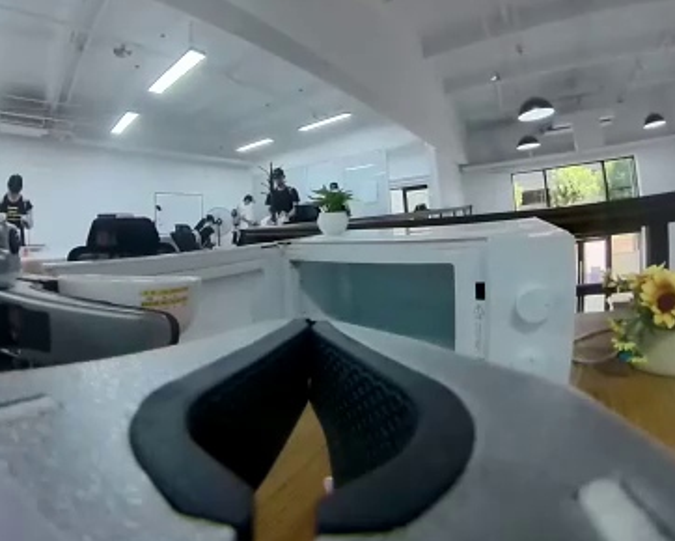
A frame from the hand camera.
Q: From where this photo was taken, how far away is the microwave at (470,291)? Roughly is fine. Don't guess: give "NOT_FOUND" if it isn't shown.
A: 36 centimeters.
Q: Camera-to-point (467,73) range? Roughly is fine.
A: 399 centimeters.
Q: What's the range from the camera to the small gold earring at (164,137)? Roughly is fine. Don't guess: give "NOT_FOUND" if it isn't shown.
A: NOT_FOUND
